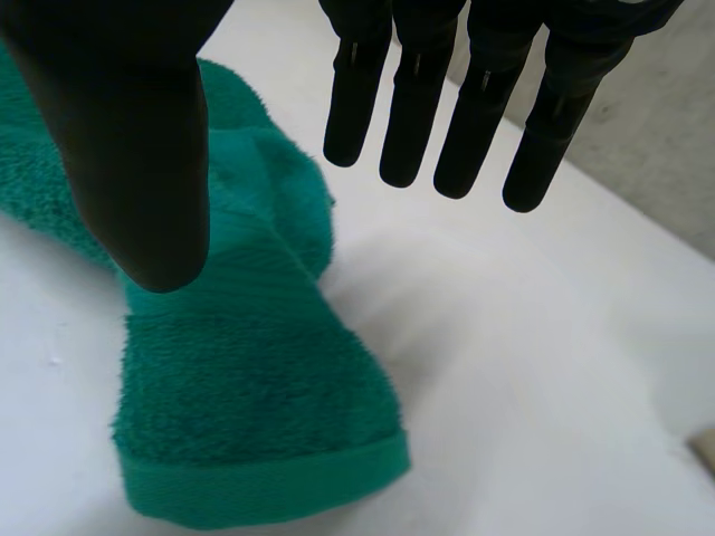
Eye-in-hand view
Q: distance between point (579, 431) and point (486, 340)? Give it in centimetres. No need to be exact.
7 centimeters.
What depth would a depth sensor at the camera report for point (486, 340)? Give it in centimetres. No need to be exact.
27 centimeters.
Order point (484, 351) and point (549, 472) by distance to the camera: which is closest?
Point (549, 472).
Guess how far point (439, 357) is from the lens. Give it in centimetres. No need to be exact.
25 centimeters.
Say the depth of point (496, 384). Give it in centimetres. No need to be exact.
25 centimeters.
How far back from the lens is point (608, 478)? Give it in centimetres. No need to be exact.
24 centimeters.
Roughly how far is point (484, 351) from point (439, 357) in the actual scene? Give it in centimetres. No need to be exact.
3 centimeters.
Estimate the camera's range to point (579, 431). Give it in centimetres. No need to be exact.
25 centimeters.
